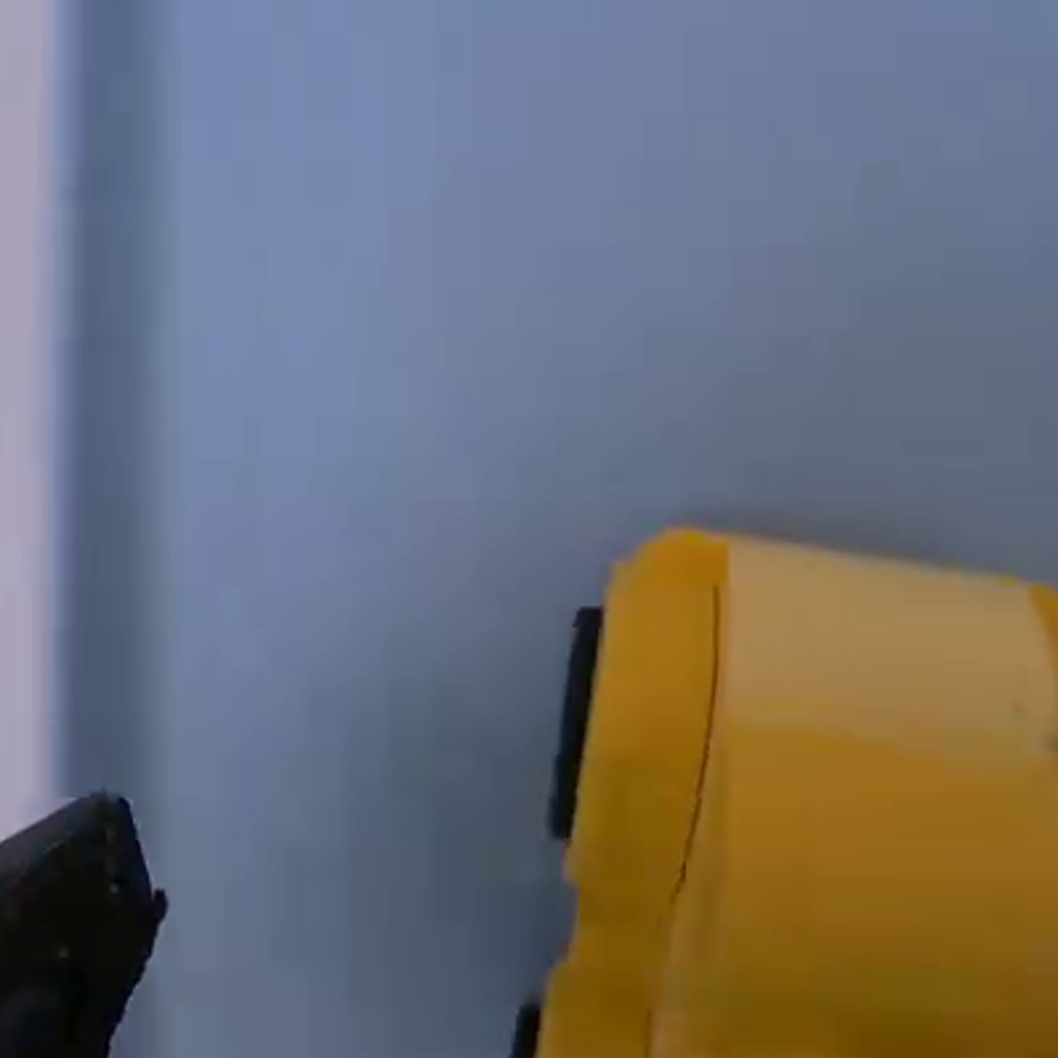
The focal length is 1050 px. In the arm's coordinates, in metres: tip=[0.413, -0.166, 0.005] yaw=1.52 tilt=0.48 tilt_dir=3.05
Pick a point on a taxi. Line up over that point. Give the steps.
Taxi: pixel (897, 857)
Spot straight below the gripper: (654, 851)
Error right in the picture ~ 0.019 m
Error up in the picture ~ 0.003 m
Picture right, in the arm's axes = (cos(yaw), sin(yaw)) = (cos(1.52), sin(1.52)) = (0.051, 0.999)
Picture up, in the arm's axes = (-sin(yaw), cos(yaw)) = (-0.999, 0.051)
Move = error right * picture right + error up * picture up = 0.019 * (0.051, 0.999) + 0.003 * (-0.999, 0.051) = (-0.002, 0.019) m
New position = tip + move = (0.413, -0.166) + (-0.002, 0.019) = (0.411, -0.147) m
Length of the move = sqrt((-0.002)**2 + 0.019**2) = 0.019 m
Lined up before moving (within 0.02 m)? 0.019 < 0.02, so yes
